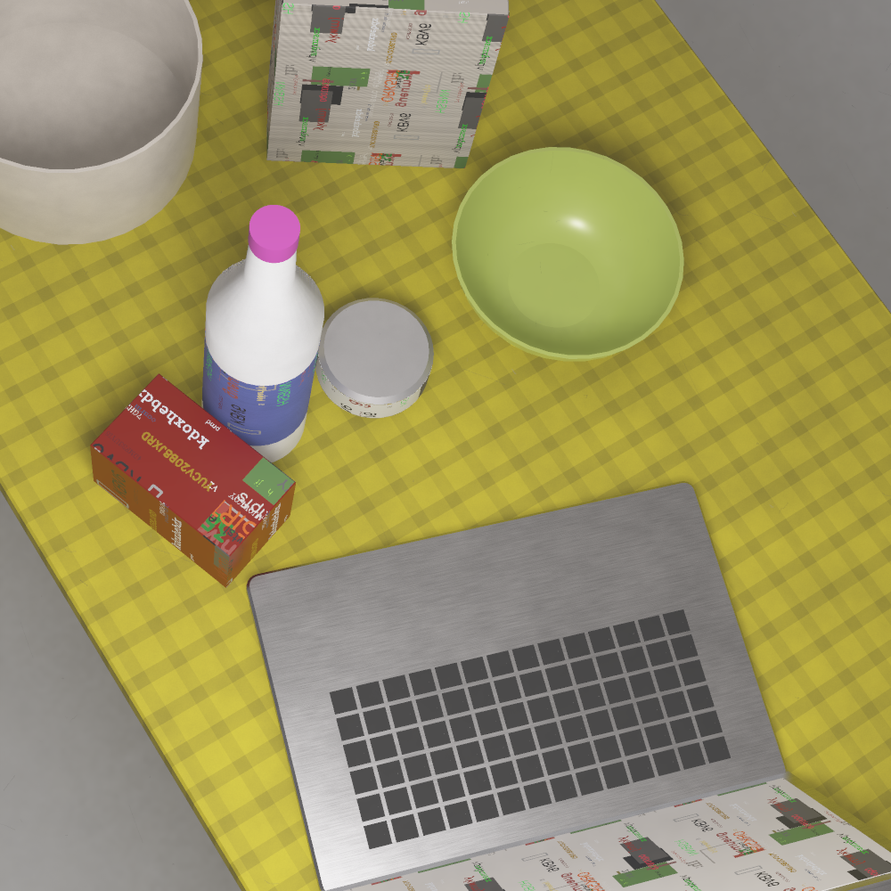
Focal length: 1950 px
Prompt: How far are the bottle located at column 263, row 339 and the bowl located at column 567, row 254 from each other (m)?
Response: Roughly 0.36 metres.

Prompt: i need the depth for the spot at pixel column 598, row 585
(in m)
Response: 1.40 metres.

Prompt: Is the box located at column 380, row 79 less than 0.6 metres away from where the picture was taken? (yes/no)
Response: No.

Prompt: Please give distance of the box located at column 380, row 79 from the spot at pixel column 382, row 701. (in m)
Response: I'd say 0.44 metres.

Prompt: Camera distance of the bowl located at column 567, row 254 (m)?
Response: Depth: 1.50 metres.

